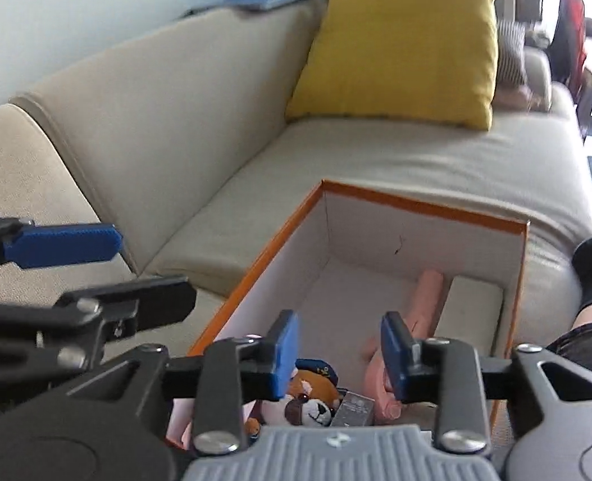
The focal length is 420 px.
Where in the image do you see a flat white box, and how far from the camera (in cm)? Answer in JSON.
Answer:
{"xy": [472, 299], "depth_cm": 41.5}

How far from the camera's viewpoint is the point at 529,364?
7.5 cm

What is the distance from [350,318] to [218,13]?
702mm

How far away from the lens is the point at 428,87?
82.2cm

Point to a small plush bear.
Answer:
(312, 400)

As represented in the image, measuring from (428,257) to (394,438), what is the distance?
1.347 ft

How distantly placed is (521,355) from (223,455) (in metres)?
0.06

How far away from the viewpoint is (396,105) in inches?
33.77

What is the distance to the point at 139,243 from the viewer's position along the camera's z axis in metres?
0.65

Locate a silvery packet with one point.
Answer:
(354, 407)

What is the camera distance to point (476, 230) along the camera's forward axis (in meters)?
0.39

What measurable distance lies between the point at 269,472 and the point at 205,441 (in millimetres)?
13

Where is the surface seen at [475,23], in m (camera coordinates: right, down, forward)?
(0.387, -0.488, 0.780)

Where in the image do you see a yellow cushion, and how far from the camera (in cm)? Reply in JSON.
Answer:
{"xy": [399, 50], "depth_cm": 86.4}

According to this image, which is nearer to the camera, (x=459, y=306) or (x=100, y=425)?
(x=100, y=425)

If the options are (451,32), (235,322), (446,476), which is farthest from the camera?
(451,32)

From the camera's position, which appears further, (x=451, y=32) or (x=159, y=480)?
(x=451, y=32)

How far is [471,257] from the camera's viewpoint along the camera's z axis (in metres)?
0.42

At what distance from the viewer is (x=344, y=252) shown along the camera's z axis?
1.675ft

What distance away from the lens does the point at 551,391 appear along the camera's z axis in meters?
0.06

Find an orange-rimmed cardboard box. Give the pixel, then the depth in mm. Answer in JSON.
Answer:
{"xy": [421, 208], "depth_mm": 414}

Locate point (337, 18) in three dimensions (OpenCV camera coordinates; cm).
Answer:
(9.2, -57.4, 97.0)
